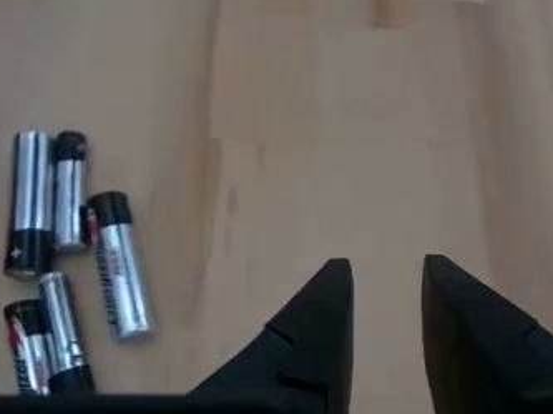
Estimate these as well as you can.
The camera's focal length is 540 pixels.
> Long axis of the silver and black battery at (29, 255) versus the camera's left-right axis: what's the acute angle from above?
83 degrees
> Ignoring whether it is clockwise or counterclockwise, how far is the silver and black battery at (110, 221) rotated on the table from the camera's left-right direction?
71 degrees
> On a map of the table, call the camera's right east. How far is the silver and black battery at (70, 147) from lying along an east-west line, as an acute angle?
82 degrees
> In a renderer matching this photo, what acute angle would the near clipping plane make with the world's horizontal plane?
24 degrees
